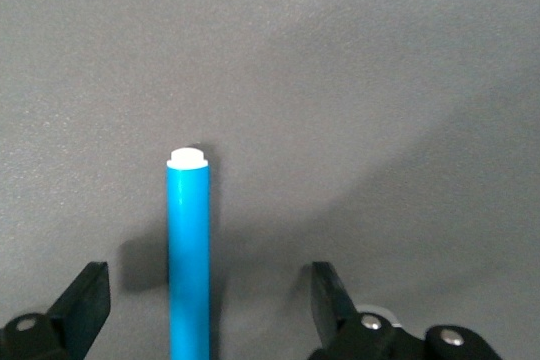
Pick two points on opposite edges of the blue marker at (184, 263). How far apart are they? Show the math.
True span ≈ 1.5 cm
Edges: (168, 264), (209, 263)
Span in pixels = √((209 - 168)² + (264 - 263)²) = 41 px
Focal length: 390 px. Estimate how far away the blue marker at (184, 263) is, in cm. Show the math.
Depth = focal length · true span / span in pixels = 390 · 1.5 / 41 = 14.3 cm
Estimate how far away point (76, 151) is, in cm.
15.3
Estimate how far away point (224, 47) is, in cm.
14.6
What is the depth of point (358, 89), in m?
0.146
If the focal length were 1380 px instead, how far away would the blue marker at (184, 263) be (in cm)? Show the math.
Depth = focal length · true span / span in pixels = 1380 · 1.5 / 41 = 50.5 cm
